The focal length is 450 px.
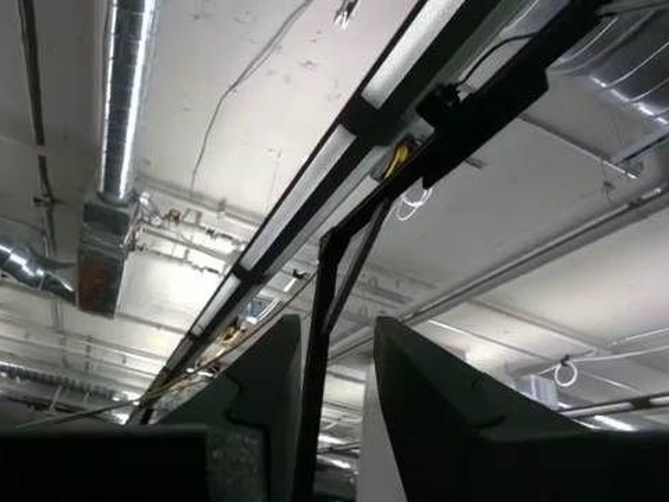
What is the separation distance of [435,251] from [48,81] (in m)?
2.613

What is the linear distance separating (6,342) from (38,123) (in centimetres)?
388.2

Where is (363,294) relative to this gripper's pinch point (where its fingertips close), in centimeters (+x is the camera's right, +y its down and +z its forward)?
(22.7, 34.1, 364.9)

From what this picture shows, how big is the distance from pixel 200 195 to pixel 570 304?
9.526ft

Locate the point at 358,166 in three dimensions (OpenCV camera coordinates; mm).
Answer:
(85, -307, 1660)

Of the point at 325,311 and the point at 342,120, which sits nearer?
the point at 325,311

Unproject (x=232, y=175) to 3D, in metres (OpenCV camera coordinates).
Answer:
(-0.636, -0.470, 2.758)

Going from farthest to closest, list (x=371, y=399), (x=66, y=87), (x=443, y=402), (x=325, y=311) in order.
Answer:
1. (x=371, y=399)
2. (x=66, y=87)
3. (x=325, y=311)
4. (x=443, y=402)

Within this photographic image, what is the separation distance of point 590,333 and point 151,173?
3.708 m

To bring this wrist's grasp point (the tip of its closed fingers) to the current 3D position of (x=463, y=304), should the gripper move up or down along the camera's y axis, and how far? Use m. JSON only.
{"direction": "down", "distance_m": 0.423}

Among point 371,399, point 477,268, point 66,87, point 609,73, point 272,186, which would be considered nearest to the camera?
point 609,73

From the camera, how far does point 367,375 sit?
16.631 feet

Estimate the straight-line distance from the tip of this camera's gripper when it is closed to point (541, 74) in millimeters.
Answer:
640

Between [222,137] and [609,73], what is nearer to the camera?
[609,73]

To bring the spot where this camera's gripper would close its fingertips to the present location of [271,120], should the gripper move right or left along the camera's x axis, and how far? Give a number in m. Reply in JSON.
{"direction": "left", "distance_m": 0.343}

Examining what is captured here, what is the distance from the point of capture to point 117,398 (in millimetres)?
5960

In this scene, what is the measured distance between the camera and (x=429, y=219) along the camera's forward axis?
3.009m

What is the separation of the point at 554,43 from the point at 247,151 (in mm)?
2154

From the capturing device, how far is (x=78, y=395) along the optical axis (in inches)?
229.90

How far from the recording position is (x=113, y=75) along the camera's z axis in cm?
183.3

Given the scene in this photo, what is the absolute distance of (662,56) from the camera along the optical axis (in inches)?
68.71

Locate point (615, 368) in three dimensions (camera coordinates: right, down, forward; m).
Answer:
(2.560, 1.079, 4.306)

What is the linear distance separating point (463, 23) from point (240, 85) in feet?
4.442

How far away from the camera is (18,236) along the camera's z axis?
3.239 meters

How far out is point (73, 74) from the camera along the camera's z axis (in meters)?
2.253

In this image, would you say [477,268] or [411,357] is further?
[477,268]

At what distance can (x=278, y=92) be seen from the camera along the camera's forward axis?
88.79 inches
